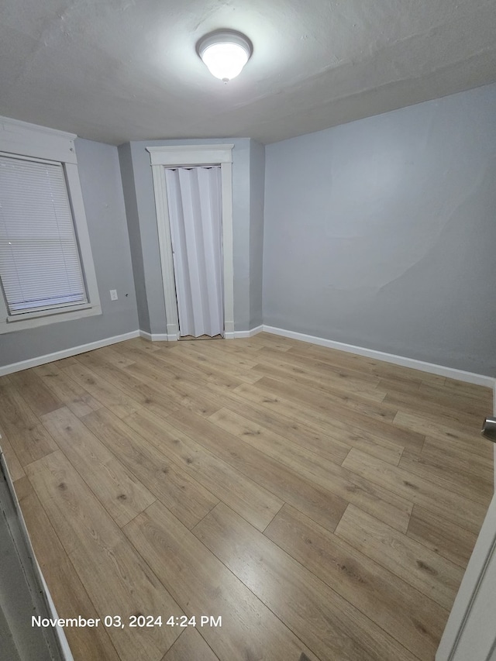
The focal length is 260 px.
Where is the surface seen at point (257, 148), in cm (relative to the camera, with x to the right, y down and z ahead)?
(11, -204, 286)

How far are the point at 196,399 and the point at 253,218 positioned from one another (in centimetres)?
214

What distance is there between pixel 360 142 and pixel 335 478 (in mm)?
2781

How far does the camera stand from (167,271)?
10.1ft

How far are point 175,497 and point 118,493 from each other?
30 centimetres

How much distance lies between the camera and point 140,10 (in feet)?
3.88

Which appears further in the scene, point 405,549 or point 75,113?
point 75,113

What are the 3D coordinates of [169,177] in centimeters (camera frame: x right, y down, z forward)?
(-88, -171, 286)

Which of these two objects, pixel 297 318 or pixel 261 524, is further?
pixel 297 318

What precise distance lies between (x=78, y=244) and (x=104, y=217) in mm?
436

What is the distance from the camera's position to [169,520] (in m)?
1.18

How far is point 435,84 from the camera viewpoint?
5.89ft

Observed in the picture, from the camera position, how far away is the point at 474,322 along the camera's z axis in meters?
2.15

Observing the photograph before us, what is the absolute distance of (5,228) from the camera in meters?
2.29

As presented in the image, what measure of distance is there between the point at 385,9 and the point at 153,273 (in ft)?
8.94

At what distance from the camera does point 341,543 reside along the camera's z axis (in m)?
1.09

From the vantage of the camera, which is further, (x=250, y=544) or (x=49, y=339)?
(x=49, y=339)

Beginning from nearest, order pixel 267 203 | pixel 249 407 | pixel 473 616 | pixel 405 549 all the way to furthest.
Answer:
pixel 473 616 → pixel 405 549 → pixel 249 407 → pixel 267 203

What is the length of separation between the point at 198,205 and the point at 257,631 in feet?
10.8

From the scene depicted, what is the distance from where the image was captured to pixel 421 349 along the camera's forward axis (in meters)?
2.45

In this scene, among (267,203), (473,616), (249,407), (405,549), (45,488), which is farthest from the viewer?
(267,203)

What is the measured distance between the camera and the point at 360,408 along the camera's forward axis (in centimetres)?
195

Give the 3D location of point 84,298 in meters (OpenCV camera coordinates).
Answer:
(-1.85, -0.36, 2.90)
